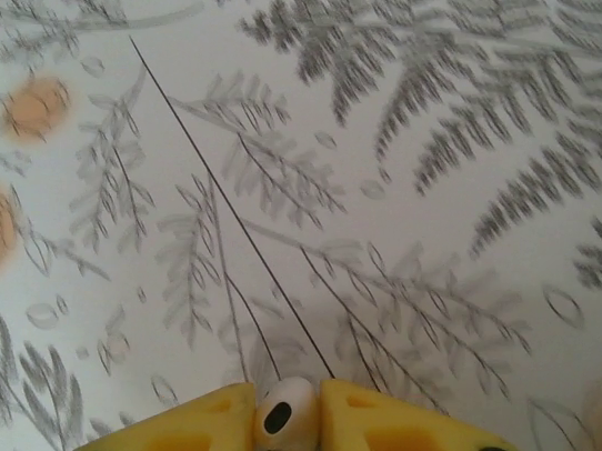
- Please compute the straight-line distance between the glossy white wireless earbud located at (282, 414) and the point at (171, 148). Roughly is fine.
- Approx. 7 cm
- What depth does the camera see the floral-printed table located at (369, 138) at? Roughly is fine.
- Approx. 11 cm
- Estimate the camera's range to the point at (601, 182). Roughly is fine.
- Approx. 10 cm
- How far is the glossy white wireless earbud located at (282, 414) from me, looking through this camera? Roughly is fine.
- Approx. 9 cm
- Can you tell how far the point at (571, 150) is from the camera? Roughly is fine.
- Approx. 10 cm
- Distance of the point at (342, 113) from the lens? Roughly is fine.
- Approx. 11 cm
- Guess how far the point at (12, 298) is from the lens. Roughly is fine.
- Approx. 11 cm
- Depth estimate for the point at (372, 174), please. Roughly is fine.
- Approx. 10 cm
